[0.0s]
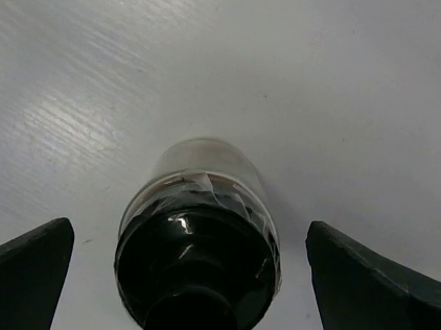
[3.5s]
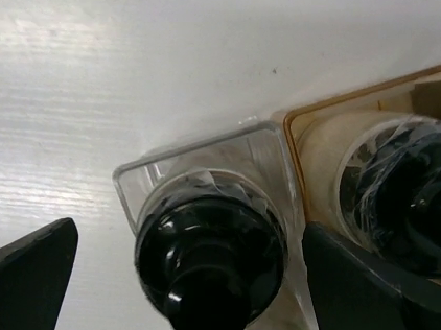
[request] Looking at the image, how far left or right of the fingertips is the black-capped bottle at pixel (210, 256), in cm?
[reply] 0.8 centimetres to the right, more or less.
